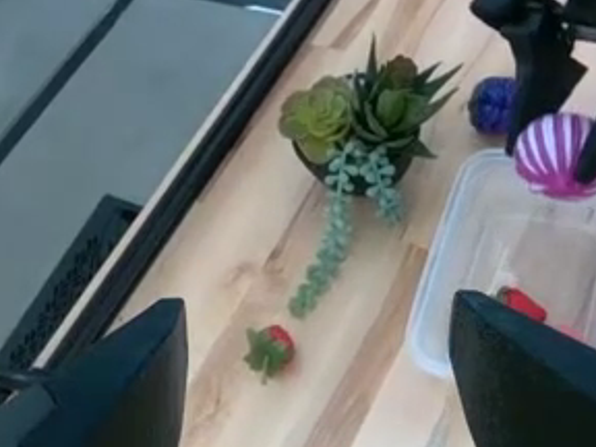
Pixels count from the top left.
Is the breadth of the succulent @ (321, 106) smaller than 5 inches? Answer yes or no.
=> yes
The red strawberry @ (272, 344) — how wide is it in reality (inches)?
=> 1.4
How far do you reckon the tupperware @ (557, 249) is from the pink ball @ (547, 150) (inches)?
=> 4.9
